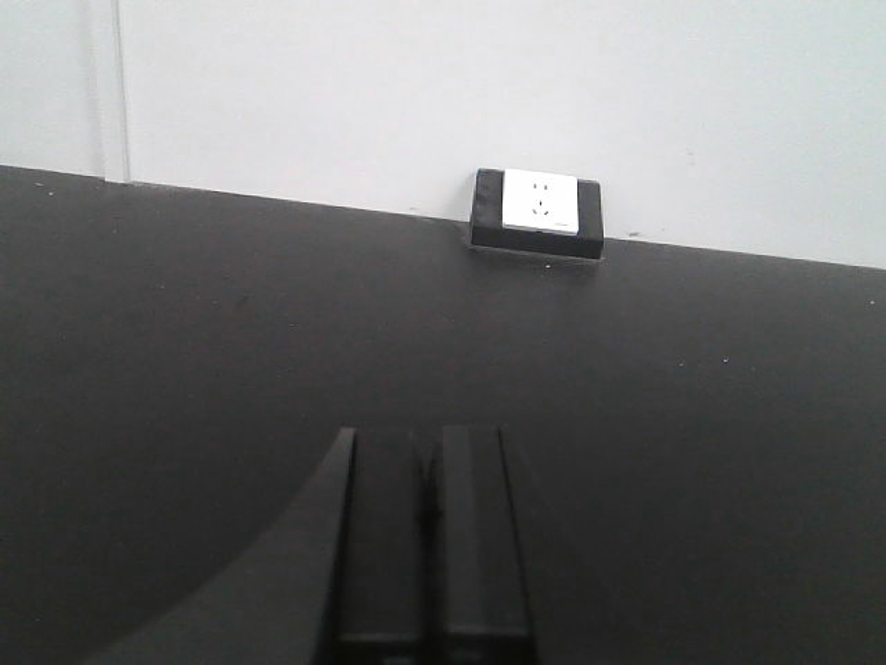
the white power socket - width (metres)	0.084
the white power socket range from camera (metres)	0.780
